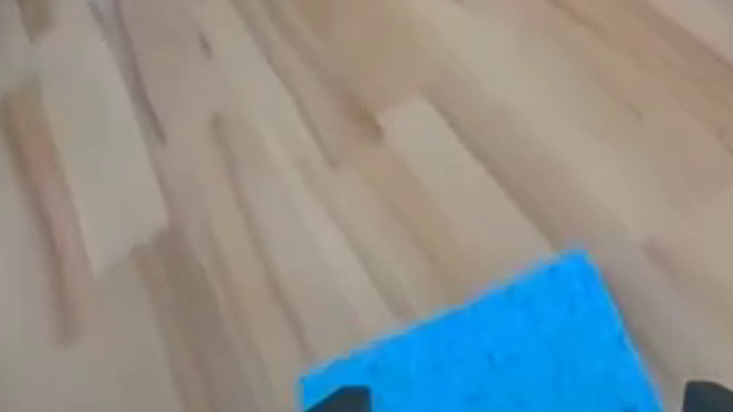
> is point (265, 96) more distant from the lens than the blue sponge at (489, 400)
Yes.
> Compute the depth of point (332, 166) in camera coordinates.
0.340m.
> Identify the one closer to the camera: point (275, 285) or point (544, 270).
Point (544, 270).
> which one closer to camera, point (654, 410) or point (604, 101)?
Point (654, 410).
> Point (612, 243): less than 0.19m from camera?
No.
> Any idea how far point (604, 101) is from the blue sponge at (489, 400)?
0.128m.
